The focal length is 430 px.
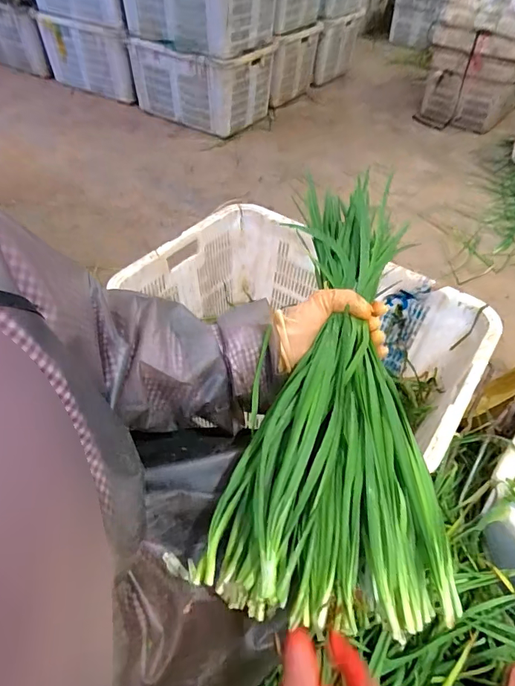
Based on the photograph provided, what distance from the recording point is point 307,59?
230.4cm

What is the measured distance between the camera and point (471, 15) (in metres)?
2.00

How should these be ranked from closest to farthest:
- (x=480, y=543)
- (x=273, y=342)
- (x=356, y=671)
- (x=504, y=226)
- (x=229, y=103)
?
(x=356, y=671), (x=273, y=342), (x=480, y=543), (x=504, y=226), (x=229, y=103)

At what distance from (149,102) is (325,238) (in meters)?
2.10

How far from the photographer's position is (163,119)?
224.4 cm

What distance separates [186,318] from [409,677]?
19.65 inches

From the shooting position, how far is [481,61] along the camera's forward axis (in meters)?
2.12

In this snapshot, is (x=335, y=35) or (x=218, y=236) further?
(x=335, y=35)

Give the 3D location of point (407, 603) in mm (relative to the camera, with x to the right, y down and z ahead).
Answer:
(126, 219, 361)

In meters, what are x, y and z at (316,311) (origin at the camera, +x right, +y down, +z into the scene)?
(0.064, -0.033, 0.462)

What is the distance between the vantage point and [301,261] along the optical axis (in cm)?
112.7

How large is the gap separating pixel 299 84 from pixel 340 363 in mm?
2457

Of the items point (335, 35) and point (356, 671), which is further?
point (335, 35)

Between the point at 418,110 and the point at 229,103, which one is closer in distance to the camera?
the point at 229,103

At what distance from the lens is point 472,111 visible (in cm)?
233.3

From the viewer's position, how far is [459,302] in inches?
34.98

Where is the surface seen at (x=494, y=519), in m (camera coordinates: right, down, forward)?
(0.312, 0.233, 0.566)

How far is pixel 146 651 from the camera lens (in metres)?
0.39

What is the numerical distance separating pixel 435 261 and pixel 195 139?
1281 millimetres

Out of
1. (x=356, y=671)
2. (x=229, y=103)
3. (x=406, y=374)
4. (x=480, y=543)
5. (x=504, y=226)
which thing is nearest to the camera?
(x=356, y=671)

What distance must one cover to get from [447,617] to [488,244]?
1.64 meters

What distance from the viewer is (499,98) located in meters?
2.27

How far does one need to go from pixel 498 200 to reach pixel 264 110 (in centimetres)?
121.5
